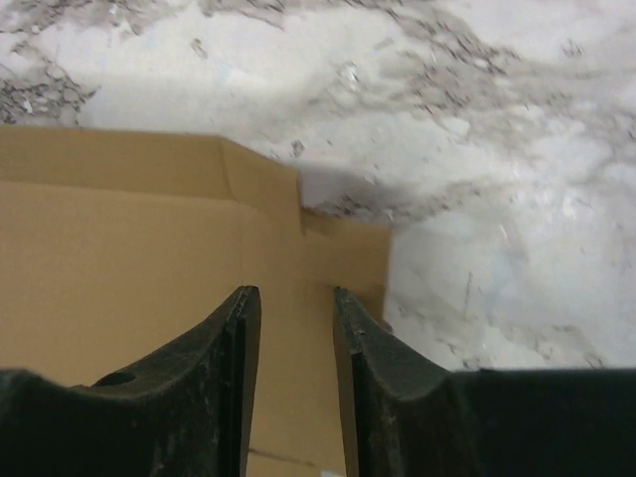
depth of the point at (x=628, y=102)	18.2 centimeters
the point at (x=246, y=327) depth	11.8 centimeters
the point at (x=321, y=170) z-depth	22.2 centimeters
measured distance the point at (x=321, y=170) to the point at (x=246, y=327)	12.2 centimeters
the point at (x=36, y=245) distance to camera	25.0 centimeters
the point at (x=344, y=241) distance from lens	21.7 centimeters
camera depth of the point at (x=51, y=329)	26.1 centimeters
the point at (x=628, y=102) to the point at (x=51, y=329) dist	32.6 centimeters
